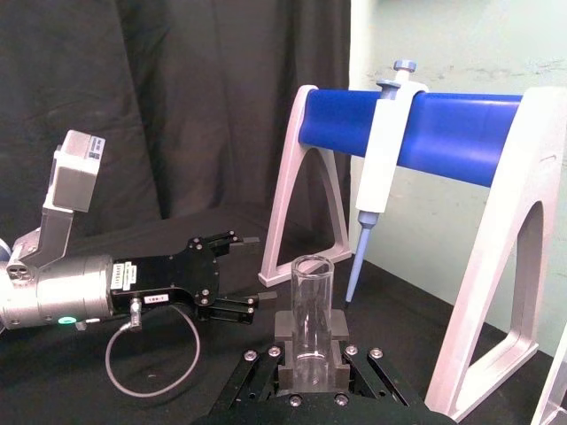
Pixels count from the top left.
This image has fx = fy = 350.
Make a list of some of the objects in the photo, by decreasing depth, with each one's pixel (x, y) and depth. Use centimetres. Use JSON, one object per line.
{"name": "white and blue pipette", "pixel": [393, 105], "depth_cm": 30.4}
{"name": "blue and white rack", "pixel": [511, 146], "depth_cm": 24.4}

